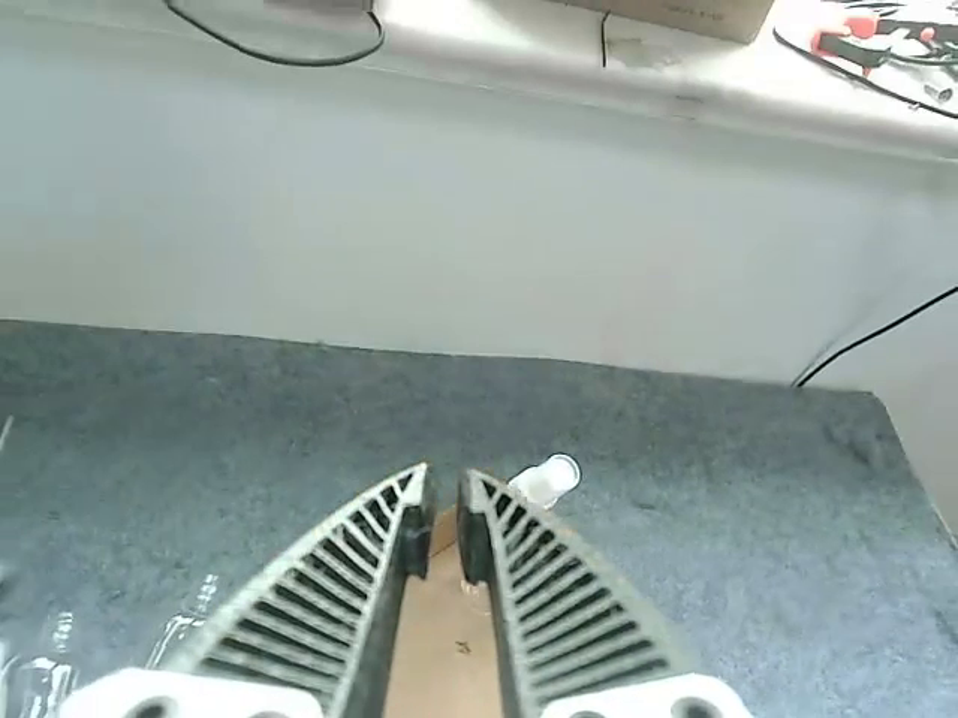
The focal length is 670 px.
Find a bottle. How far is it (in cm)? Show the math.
Pixel: (48, 676)
Opposite edges: (21, 664), (74, 664)
Size in the image = 74 - 21 = 53 px
Physical size ~ 2.6 cm
Distance from the camera = focal length * physical size / size in the image = 670 * 2.6 / 53 = 32.9 cm
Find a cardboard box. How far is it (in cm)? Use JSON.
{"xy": [737, 21], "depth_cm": 35.6}
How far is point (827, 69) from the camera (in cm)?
37.1
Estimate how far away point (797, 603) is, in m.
0.46
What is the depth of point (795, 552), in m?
0.49
